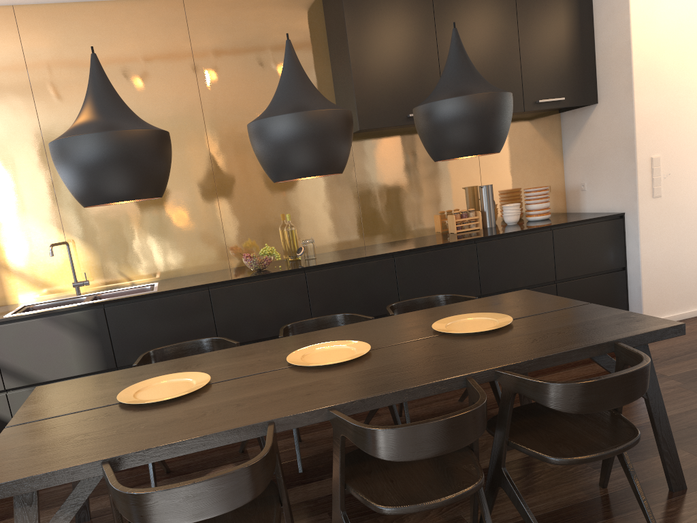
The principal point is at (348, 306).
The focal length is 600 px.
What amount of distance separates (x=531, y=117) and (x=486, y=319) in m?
2.93

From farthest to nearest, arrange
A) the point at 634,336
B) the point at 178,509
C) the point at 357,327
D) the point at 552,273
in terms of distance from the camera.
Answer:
the point at 552,273, the point at 357,327, the point at 634,336, the point at 178,509

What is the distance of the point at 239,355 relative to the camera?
2.73 m

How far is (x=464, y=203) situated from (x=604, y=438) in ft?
10.4

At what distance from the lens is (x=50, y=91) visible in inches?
158

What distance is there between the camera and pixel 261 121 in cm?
218

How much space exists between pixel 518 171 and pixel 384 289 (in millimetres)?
1824

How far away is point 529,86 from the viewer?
447cm

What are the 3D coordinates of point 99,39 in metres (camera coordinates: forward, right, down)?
(4.04, -1.67, -1.80)

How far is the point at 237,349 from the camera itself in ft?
9.37

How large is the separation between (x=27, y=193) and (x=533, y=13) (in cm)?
378

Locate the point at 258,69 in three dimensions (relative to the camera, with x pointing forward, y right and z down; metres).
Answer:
(4.36, -0.65, -1.72)

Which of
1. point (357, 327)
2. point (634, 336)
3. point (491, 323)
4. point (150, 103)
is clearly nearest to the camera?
point (634, 336)

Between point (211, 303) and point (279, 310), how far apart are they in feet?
1.44

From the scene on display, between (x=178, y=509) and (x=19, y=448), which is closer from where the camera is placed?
(x=178, y=509)

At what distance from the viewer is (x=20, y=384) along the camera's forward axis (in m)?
3.57

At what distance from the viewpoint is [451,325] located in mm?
2752

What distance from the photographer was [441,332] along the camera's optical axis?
2650mm

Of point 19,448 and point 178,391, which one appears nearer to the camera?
point 19,448

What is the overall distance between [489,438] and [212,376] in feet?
4.86

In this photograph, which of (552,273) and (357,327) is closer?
(357,327)

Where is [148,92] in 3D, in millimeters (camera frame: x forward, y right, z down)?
(4178, -1387, -1483)

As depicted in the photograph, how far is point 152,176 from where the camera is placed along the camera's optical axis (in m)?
2.10
